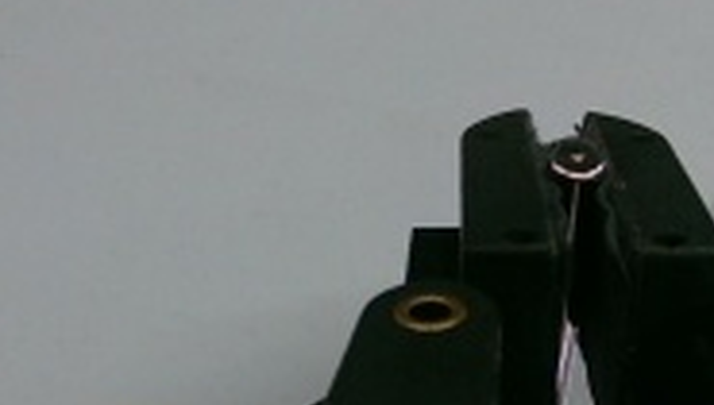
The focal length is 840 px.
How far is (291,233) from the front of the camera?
0.17 m

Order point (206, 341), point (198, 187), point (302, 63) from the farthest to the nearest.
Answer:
point (302, 63) > point (198, 187) > point (206, 341)

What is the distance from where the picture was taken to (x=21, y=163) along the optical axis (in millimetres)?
194

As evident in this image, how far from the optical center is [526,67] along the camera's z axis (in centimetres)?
20.0

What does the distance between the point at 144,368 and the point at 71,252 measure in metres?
0.03

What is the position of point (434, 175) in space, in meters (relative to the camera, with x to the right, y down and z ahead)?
(0.017, -0.006, 0.178)

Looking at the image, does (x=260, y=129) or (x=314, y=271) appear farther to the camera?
(x=260, y=129)

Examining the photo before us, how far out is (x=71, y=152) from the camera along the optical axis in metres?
0.20

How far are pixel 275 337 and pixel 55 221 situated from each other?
56mm

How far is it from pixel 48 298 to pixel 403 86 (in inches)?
3.45

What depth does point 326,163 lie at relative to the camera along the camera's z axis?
0.603 ft

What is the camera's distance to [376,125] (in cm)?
19.1

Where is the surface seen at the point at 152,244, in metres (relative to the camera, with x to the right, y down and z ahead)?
(-0.039, 0.008, 0.174)

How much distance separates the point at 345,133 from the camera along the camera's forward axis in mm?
190

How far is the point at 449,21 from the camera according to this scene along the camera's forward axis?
0.22m

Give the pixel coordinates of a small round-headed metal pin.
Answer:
[576,163]

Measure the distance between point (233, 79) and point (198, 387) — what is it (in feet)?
0.28
